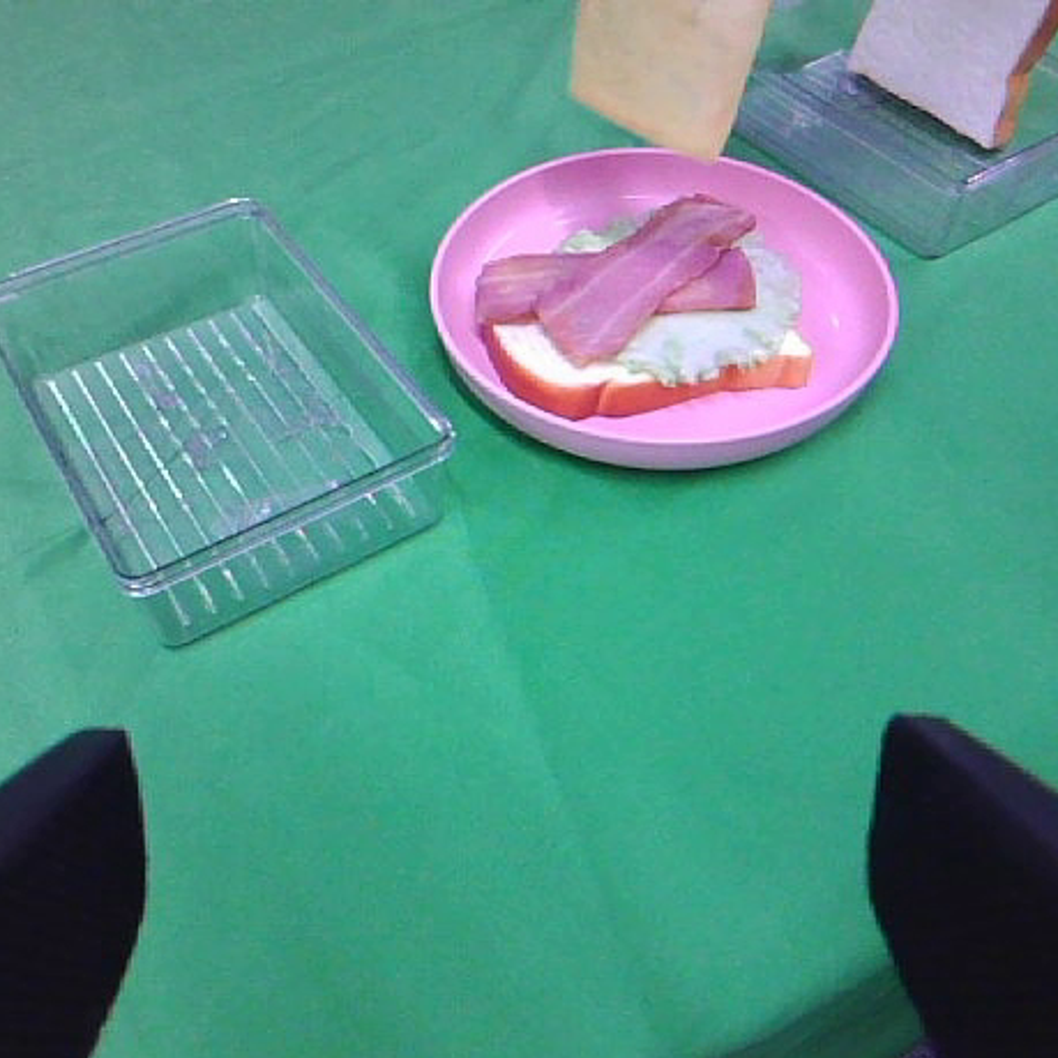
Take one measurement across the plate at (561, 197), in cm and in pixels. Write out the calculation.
True span ~ 20.7 cm
Edges: (433, 279), (892, 341)
Span in the image = sqrt((892 - 433)**2 + (341 - 279)**2) = 463 px
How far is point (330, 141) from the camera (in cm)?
65.2
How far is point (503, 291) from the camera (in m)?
0.523
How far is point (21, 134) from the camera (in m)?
0.657
